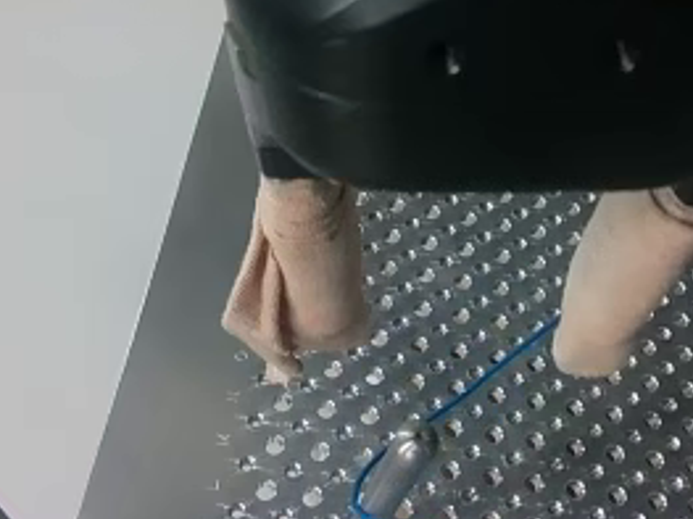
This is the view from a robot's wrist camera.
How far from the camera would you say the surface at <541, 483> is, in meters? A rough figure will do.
0.37 meters

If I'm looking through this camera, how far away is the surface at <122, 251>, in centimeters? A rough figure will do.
41 centimeters

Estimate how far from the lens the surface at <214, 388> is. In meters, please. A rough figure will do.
0.37 meters

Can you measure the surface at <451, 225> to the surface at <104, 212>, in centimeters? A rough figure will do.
18 centimeters

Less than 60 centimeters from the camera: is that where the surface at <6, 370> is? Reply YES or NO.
YES

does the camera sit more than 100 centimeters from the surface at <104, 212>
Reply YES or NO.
NO

